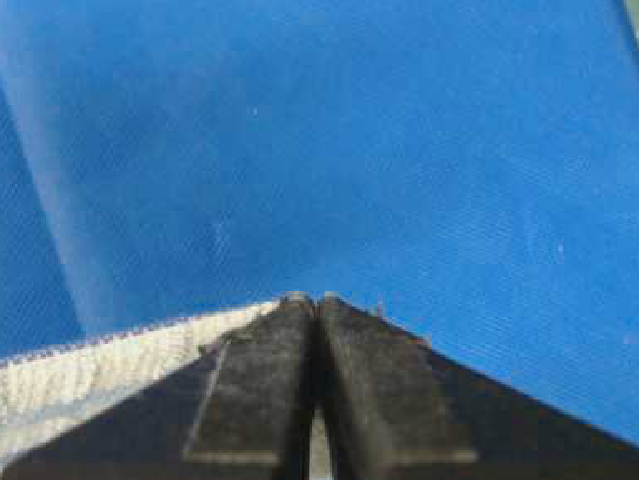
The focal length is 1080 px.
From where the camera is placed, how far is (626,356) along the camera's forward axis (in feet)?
0.956

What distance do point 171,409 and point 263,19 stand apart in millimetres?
205

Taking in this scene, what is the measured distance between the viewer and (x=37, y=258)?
0.855 ft

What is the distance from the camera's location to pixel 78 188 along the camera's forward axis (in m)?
0.267

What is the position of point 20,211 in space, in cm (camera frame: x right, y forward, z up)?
(-7.3, 26.2, 0.7)

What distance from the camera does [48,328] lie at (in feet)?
0.843

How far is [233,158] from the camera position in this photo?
0.279 meters

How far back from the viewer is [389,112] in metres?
0.293

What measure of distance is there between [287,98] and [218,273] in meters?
0.051

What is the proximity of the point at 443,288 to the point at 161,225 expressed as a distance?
0.247 ft

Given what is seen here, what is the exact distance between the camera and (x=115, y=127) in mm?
273

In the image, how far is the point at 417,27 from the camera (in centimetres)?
30.1

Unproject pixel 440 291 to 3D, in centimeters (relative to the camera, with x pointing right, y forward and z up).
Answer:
(3.2, 28.3, -1.3)

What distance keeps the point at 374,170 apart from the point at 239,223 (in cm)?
4.0

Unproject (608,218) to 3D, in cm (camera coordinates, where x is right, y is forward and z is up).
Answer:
(8.0, 30.0, 0.6)

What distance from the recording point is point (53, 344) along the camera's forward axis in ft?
0.839

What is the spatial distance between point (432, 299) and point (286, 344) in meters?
0.159

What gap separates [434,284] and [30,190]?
0.346 feet
